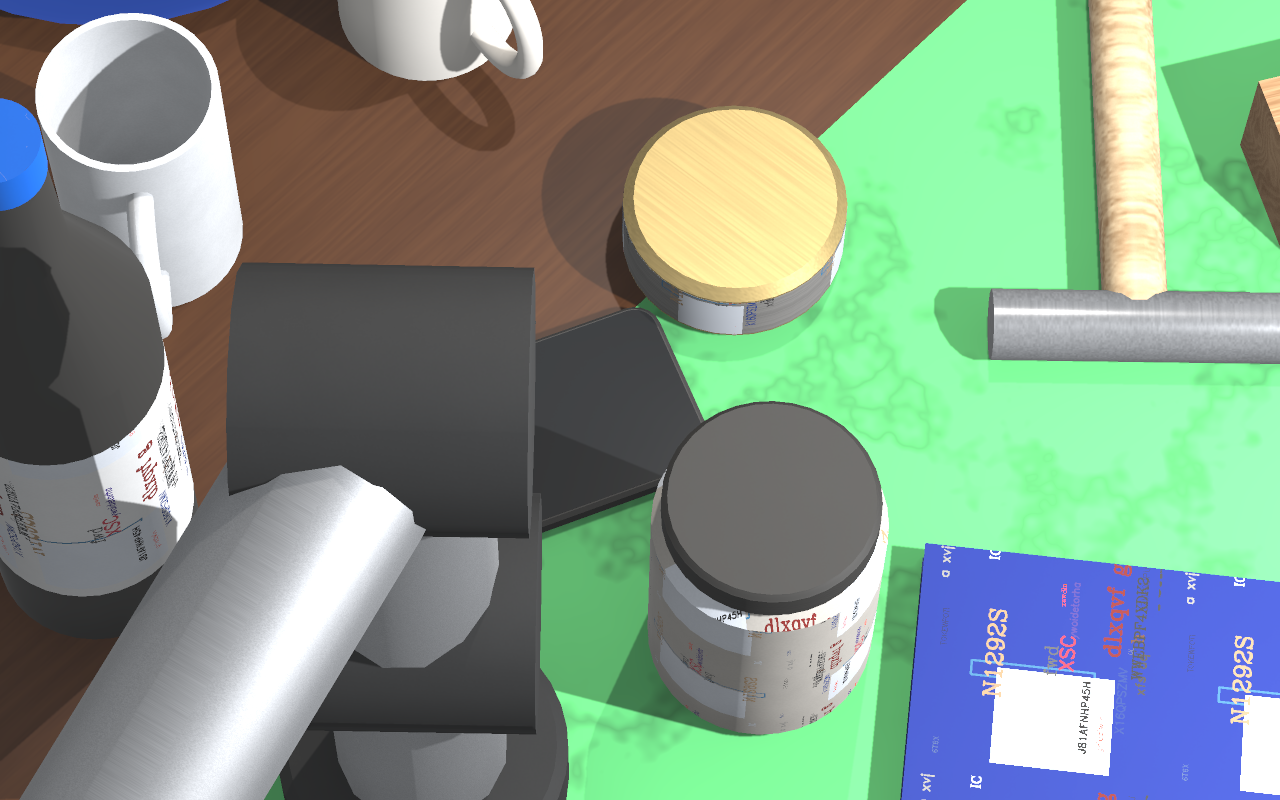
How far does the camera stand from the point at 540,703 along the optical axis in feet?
4.673

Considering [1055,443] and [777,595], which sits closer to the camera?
[777,595]

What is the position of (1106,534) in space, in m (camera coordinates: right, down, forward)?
(0.174, 0.050, 1.494)

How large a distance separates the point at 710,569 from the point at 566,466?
0.153 metres

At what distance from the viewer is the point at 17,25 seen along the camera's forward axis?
158.5 cm

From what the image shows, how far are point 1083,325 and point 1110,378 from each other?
0.030 m

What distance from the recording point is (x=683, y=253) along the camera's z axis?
1504mm

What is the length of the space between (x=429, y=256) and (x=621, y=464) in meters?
0.118

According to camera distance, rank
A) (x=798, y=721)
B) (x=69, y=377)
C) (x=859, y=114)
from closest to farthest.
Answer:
(x=69, y=377) < (x=798, y=721) < (x=859, y=114)

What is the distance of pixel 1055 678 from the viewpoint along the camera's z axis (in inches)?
57.19

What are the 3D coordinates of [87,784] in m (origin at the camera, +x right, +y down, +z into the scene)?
(-0.154, 0.107, 1.120)

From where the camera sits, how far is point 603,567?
1486 mm

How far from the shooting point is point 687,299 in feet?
4.942

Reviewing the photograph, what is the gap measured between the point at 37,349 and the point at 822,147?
0.366 m

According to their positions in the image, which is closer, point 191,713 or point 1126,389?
point 191,713

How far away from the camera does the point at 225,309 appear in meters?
1.531

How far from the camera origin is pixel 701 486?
1.367m
